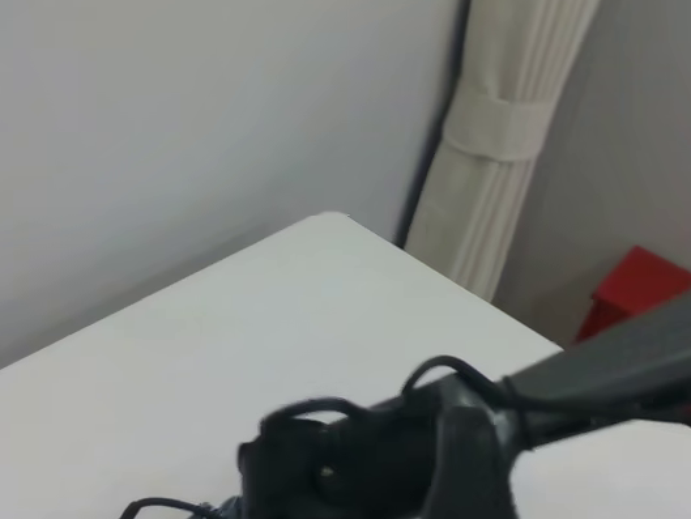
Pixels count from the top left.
Input: Work out whether the spot at (x=639, y=153) or the spot at (x=630, y=496) is the more distant one.
Output: The spot at (x=639, y=153).
Input: Work out whether the spot at (x=86, y=81) or the spot at (x=679, y=239) is the more distant one.
Output: The spot at (x=679, y=239).
Input: Work out whether the spot at (x=623, y=290) or the spot at (x=525, y=276) is the more distant one.
Output: The spot at (x=525, y=276).
Input: Looking at this photo, what's the depth of the spot at (x=651, y=147)? I need it in metres.
Output: 1.60 metres.
